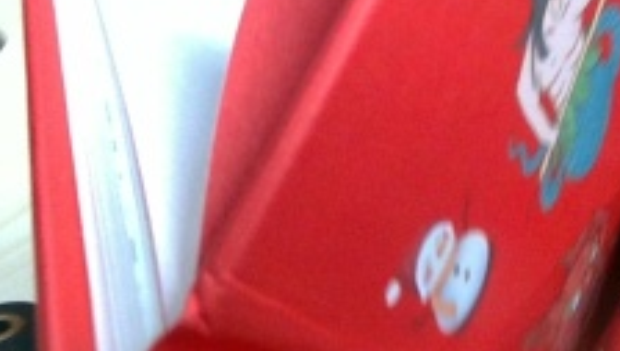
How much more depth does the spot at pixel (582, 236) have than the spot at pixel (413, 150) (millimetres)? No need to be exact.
27 mm.
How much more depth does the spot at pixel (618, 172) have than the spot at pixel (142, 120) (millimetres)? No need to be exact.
33 mm.
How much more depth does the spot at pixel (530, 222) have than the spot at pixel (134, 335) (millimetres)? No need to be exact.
25 mm.
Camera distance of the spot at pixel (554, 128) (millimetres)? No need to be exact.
79 mm.
